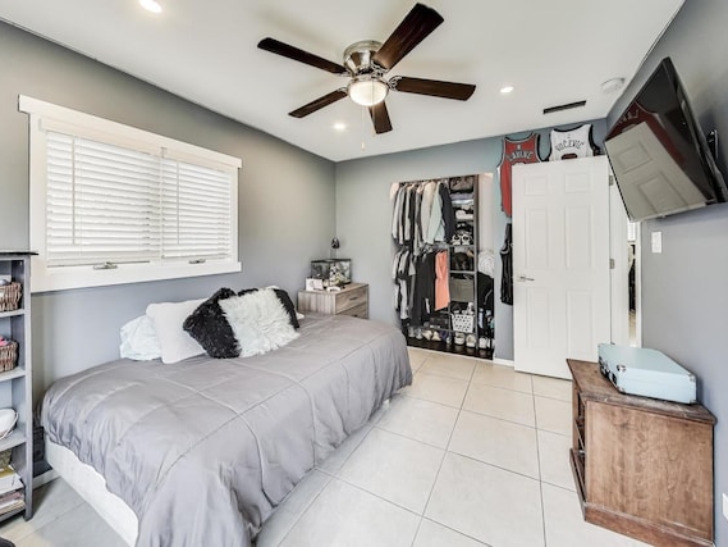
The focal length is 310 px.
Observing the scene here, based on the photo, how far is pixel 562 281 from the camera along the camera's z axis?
3086mm

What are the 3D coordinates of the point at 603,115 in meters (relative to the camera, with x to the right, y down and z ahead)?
(2.24, -1.48, 2.94)

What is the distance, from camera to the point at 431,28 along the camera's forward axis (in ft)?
4.49

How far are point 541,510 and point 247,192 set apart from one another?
3.23 metres

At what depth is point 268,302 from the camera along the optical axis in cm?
245

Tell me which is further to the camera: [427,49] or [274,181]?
[274,181]

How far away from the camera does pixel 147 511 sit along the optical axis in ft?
3.43

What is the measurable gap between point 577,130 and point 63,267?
430cm

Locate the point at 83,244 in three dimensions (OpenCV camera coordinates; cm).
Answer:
(-177, -19, 195)

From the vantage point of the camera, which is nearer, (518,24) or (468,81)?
(518,24)

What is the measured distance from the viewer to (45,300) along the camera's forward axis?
179 cm

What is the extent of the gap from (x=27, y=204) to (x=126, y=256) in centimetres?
56

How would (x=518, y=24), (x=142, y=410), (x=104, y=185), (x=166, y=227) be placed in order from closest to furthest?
1. (x=142, y=410)
2. (x=518, y=24)
3. (x=104, y=185)
4. (x=166, y=227)

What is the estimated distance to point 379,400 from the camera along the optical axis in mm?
2276

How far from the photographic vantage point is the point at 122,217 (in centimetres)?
214

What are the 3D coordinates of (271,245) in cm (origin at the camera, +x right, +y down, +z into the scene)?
(-101, -31, 339)

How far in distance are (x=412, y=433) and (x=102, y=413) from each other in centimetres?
181

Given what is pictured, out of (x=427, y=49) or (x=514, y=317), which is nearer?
(x=427, y=49)

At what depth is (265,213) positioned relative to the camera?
3.30m

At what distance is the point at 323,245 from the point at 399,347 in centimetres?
203

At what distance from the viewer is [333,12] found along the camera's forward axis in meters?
1.57

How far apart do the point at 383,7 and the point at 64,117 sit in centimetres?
194

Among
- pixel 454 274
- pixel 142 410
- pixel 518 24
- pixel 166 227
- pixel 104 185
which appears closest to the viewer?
pixel 142 410
